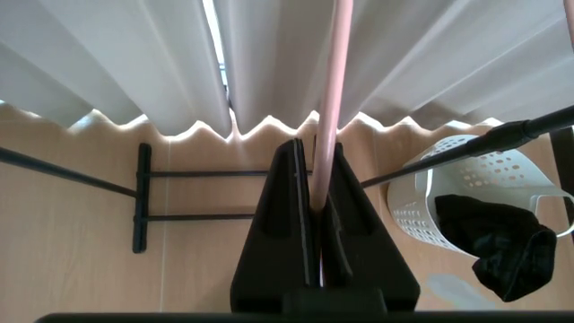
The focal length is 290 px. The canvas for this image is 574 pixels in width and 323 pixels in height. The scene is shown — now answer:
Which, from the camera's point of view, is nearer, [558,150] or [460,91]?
[460,91]

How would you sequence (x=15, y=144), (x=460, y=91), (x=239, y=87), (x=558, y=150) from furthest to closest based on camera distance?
1. (x=558, y=150)
2. (x=15, y=144)
3. (x=460, y=91)
4. (x=239, y=87)

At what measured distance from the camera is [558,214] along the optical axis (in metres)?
1.27

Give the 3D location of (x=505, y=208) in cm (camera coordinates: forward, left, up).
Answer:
(87.7, -66.4, -14.7)

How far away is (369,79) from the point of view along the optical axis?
0.80 metres

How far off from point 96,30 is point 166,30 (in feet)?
0.40

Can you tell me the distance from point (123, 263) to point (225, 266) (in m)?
0.36

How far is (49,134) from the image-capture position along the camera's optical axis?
110.8 cm

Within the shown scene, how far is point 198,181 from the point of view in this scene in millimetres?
1122

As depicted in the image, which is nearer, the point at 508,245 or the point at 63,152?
the point at 508,245

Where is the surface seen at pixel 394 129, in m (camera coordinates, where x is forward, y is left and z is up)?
(1.263, -0.471, 0.130)

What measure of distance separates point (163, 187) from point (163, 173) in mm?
51

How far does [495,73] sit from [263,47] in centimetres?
65.8

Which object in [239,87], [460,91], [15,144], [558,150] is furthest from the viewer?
[558,150]

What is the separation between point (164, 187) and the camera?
1.10 m

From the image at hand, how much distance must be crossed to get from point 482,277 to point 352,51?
0.78 metres

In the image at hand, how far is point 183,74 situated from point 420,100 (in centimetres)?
75.2

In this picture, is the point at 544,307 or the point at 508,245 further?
the point at 544,307

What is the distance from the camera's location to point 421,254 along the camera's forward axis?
1.15 m

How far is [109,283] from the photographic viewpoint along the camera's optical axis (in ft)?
3.32

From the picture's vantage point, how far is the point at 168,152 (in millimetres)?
1135

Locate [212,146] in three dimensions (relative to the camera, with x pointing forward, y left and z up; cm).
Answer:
(116.0, 28.3, 5.3)

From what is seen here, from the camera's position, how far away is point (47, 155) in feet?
3.58
